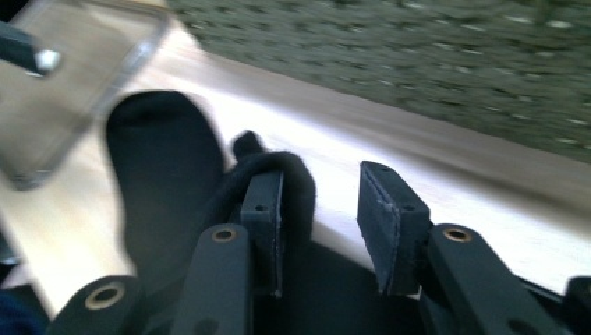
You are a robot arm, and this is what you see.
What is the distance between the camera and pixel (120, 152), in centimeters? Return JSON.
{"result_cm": 21.3}
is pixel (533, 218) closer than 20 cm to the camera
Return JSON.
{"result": true}
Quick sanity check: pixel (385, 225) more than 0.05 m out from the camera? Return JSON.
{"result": true}
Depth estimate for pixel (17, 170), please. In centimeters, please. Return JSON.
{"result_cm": 25.8}
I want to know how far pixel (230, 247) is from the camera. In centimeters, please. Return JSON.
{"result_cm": 6.3}
